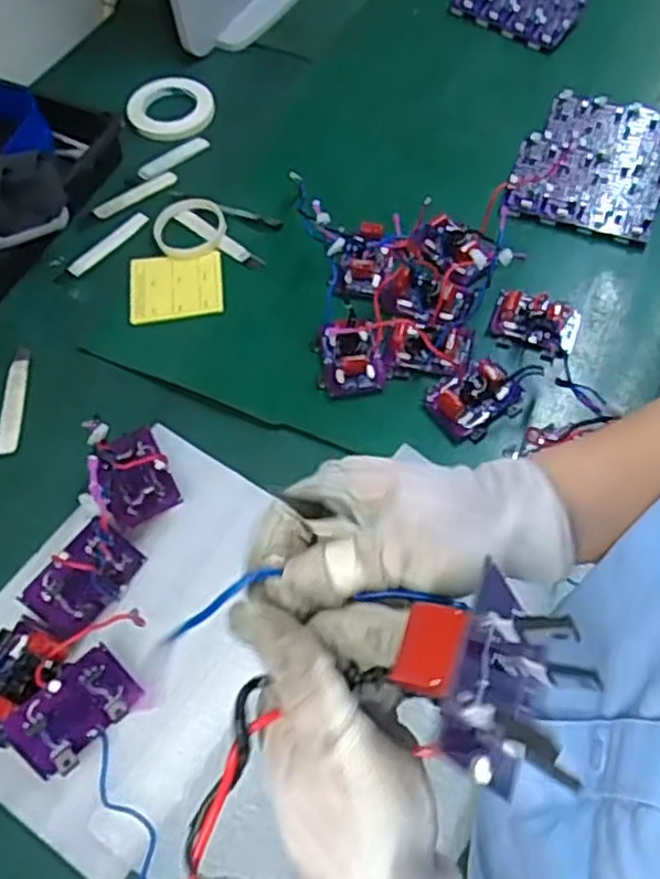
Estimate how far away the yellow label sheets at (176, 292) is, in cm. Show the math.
Endpoints: (128, 288), (223, 288)
Physical size: about 11.4 cm
Size in pixels = 223 - 128 = 95 px
Focal length: about 760 px
Distance = focal length * physical size / size in pixels = 760 * 11.4 / 95 = 91.2 cm
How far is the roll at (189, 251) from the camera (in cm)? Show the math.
Endpoints: (152, 228), (227, 228)
Physical size: about 9.4 cm
Size in pixels = 227 - 152 = 75 px
Distance = focal length * physical size / size in pixels = 760 * 9.4 / 75 = 95.3 cm
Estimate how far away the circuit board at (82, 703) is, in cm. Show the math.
Endpoints: (21, 757), (122, 665)
Physical size: about 11.5 cm
Size in pixels = sqrt((122 - 21)^2 + (757 - 665)^2) = 137 px
Distance = focal length * physical size / size in pixels = 760 * 11.5 / 137 = 63.8 cm
